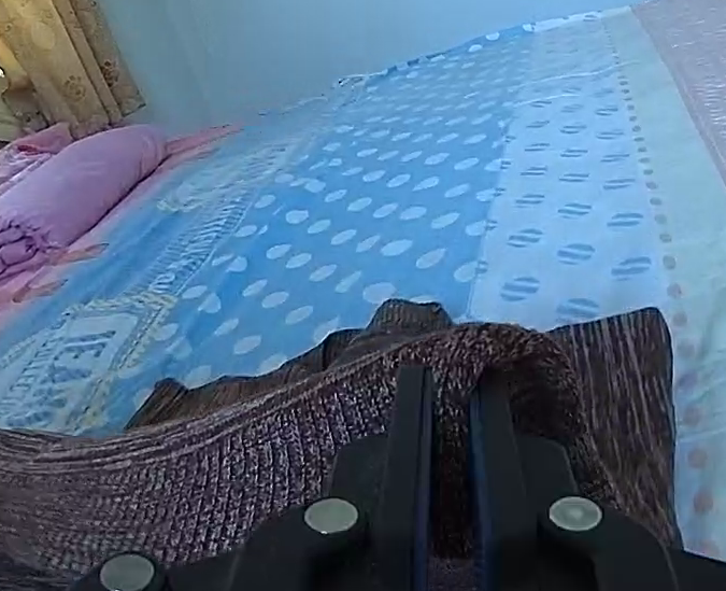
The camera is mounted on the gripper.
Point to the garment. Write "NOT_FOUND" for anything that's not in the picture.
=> (219,463)
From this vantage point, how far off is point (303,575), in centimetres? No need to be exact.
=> approximately 7 cm
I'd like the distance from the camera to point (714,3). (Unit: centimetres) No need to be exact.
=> approximately 98 cm
